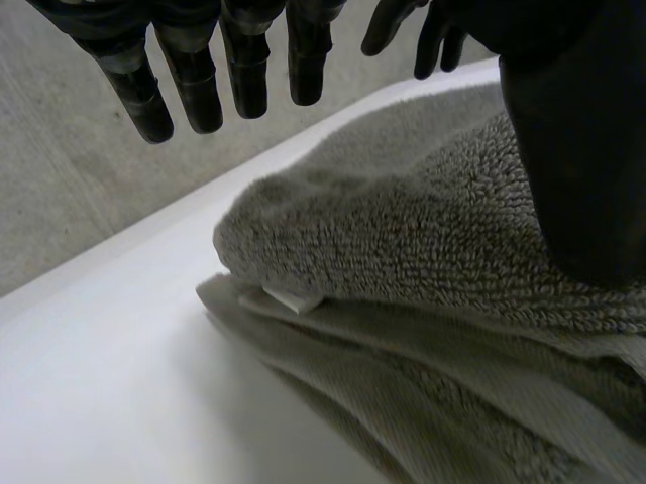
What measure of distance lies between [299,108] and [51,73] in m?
0.40

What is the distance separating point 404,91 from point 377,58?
17.4cm

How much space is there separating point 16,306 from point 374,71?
30.50 inches

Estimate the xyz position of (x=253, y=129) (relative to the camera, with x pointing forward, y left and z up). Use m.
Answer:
(0.718, 0.127, 0.210)

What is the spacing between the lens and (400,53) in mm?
908

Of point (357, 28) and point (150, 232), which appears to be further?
point (357, 28)

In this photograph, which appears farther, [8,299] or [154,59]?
[154,59]

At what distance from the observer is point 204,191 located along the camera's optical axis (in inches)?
24.86

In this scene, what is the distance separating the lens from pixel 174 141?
0.64 metres

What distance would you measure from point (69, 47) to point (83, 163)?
0.16 metres

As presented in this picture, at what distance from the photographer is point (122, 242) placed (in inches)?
21.39

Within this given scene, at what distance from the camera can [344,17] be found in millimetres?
804

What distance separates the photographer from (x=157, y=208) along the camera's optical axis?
2.082ft

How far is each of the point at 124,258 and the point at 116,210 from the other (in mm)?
186

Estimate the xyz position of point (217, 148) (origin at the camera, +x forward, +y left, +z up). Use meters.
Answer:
(0.682, 0.184, 0.167)

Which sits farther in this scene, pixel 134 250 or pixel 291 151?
pixel 291 151

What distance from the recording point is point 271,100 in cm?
73.1

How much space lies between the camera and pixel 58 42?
53.1 cm

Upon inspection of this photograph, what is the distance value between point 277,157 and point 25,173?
1.159 ft

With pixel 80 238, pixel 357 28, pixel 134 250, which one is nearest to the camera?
pixel 134 250

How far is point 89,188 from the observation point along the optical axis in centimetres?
57.5

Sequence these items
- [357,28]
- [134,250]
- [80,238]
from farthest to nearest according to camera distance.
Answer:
[357,28] → [80,238] → [134,250]

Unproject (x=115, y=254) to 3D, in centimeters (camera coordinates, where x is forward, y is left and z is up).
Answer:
(50.8, 26.8, -1.2)
